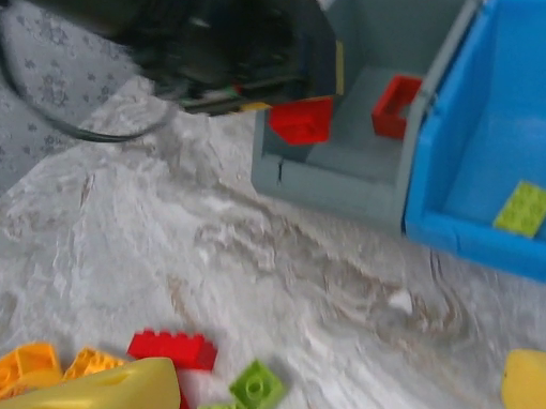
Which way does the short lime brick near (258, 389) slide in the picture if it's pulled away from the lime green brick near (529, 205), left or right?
Left.
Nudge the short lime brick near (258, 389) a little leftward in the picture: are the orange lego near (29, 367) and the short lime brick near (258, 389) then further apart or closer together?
Closer together.
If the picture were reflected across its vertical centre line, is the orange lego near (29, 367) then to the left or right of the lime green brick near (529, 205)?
Right.
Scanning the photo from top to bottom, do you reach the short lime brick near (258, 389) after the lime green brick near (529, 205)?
Yes.
